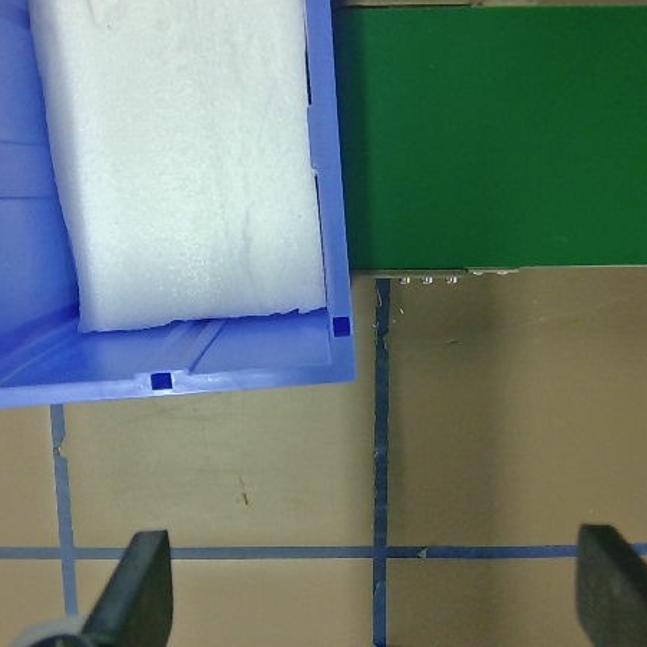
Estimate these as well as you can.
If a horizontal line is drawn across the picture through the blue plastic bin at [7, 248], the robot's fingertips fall below it.
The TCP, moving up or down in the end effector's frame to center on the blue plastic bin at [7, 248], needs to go 0.065 meters up.
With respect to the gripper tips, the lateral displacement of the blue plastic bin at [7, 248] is 0.184 meters to the left.
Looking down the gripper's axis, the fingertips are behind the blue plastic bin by 0.214 meters.
